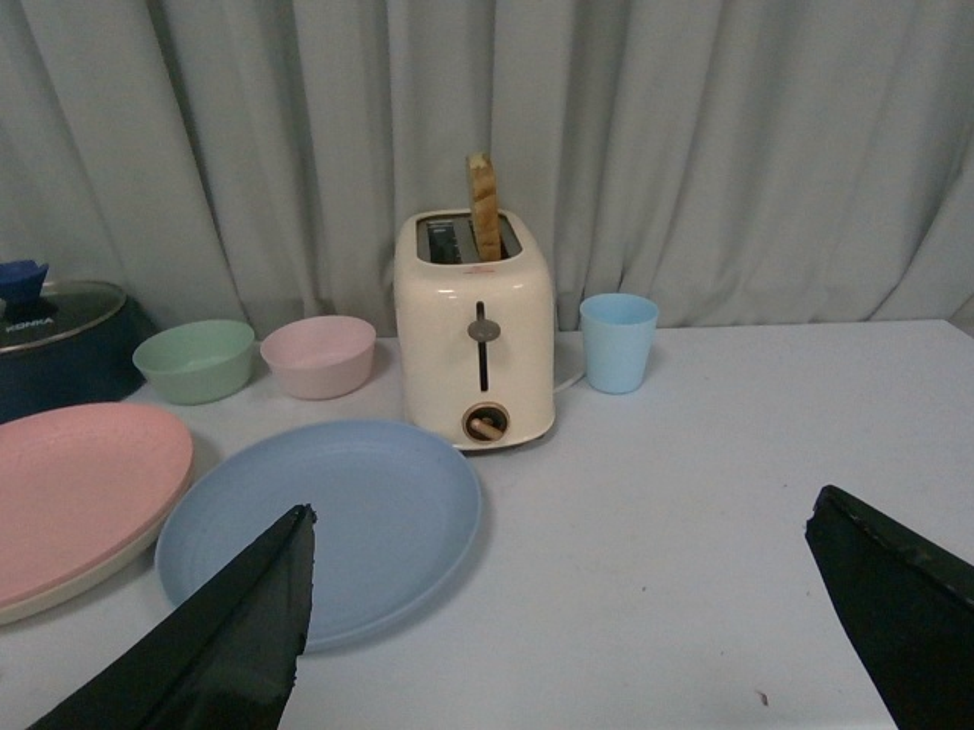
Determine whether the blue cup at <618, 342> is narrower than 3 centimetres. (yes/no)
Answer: no
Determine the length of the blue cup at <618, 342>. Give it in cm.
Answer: 10.5 centimetres
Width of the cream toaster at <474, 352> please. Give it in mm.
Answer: 127 millimetres
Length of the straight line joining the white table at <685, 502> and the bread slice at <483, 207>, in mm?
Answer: 293 millimetres
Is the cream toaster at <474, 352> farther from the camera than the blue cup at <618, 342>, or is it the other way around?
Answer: the blue cup
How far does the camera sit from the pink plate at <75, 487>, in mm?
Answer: 502 millimetres
